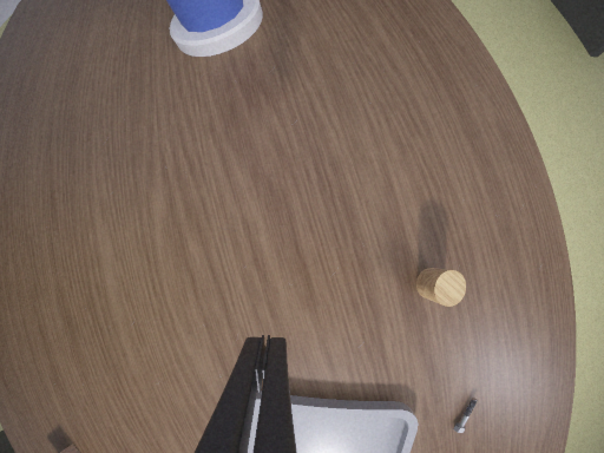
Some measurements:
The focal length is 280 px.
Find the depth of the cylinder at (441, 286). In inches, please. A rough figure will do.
approx. 6 inches
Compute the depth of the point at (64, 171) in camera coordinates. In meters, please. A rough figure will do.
approx. 0.21 meters
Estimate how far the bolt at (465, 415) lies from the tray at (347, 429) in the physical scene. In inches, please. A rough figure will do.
approx. 4 inches
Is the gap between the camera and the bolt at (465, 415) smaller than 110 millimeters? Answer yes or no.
no
